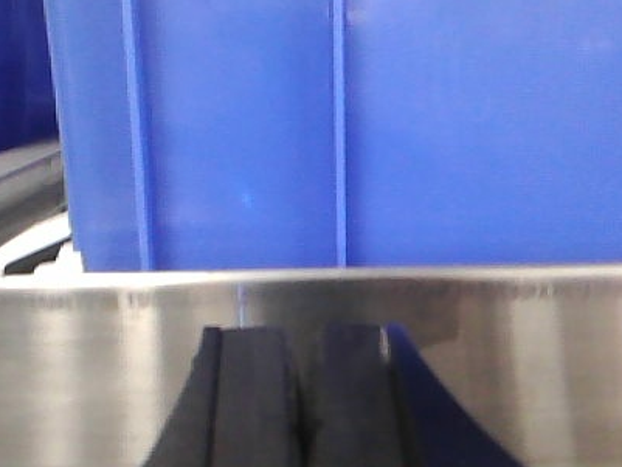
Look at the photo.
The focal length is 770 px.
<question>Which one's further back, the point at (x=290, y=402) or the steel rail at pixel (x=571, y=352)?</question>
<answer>the steel rail at pixel (x=571, y=352)</answer>
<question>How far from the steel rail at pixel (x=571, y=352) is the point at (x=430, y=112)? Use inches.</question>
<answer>approximately 3.4 in</answer>
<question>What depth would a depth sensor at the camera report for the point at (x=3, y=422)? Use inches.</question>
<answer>approximately 9.6 in</answer>
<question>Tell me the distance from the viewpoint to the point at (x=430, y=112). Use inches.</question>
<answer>approximately 9.8 in</answer>
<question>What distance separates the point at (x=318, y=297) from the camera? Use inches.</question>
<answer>approximately 9.6 in</answer>
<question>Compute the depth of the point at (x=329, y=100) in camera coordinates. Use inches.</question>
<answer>approximately 9.8 in</answer>
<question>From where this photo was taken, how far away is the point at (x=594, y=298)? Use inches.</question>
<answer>approximately 9.4 in</answer>
